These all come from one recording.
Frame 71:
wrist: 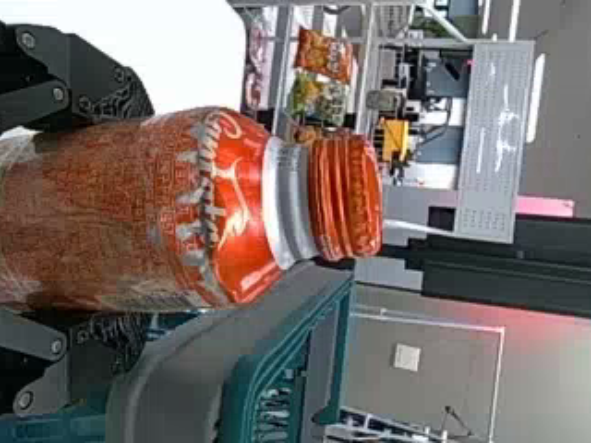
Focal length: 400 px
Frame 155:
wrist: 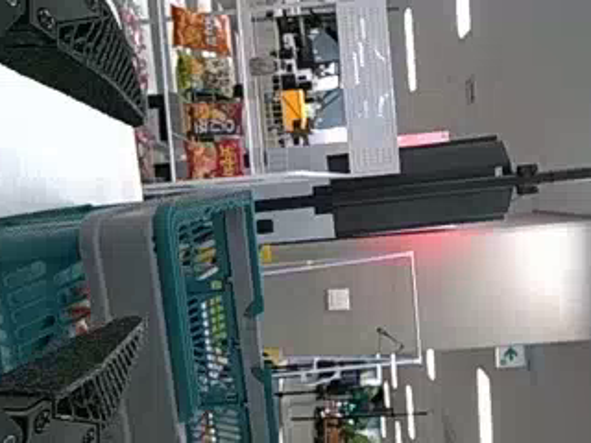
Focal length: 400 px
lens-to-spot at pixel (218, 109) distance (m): 1.54
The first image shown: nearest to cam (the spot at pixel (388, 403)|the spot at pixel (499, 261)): spot at pixel (499, 261)
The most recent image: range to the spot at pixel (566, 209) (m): 2.57
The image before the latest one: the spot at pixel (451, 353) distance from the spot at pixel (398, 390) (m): 0.35
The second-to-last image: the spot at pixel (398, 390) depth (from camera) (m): 2.14
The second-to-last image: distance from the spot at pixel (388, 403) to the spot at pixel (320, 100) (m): 1.64
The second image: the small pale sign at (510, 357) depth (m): 3.22
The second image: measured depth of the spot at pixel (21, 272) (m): 0.29
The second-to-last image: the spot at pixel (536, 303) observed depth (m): 1.38
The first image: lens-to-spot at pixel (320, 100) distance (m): 1.45
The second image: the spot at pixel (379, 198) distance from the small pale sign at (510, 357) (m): 2.51
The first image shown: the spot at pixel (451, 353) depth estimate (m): 2.07
